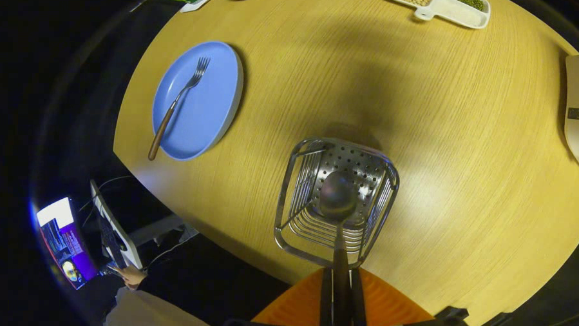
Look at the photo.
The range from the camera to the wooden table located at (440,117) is 17.5 cm.
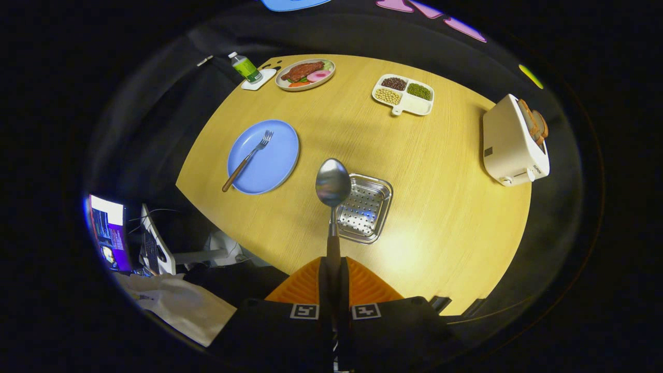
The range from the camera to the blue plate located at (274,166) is 35.8 cm.
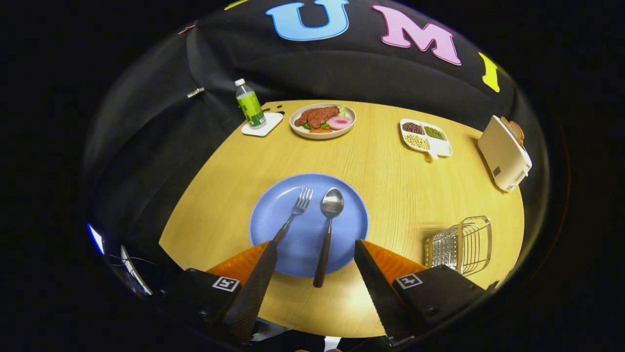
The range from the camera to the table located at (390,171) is 31.7 cm.
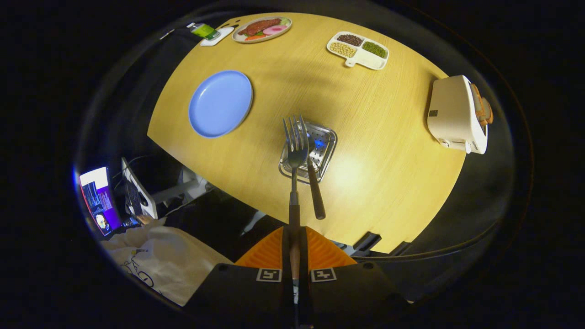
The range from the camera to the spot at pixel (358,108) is 27.8 cm.
